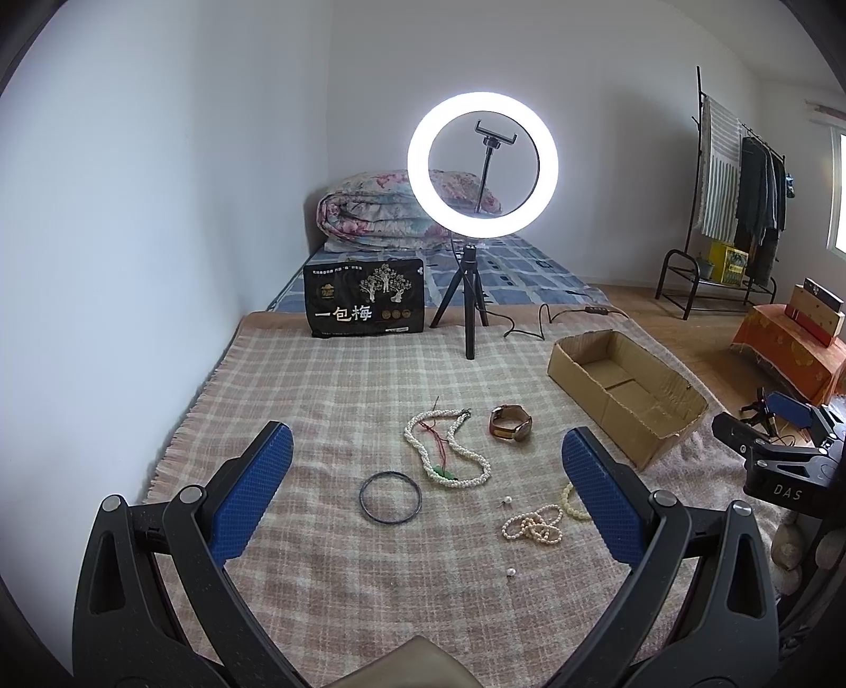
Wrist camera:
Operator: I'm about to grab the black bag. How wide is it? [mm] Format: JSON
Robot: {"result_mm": 145}
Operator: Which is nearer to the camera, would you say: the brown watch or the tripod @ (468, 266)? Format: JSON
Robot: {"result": "brown watch"}
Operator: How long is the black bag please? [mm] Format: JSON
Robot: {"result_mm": 236}
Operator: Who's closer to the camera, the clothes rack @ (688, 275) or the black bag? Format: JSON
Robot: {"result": "black bag"}
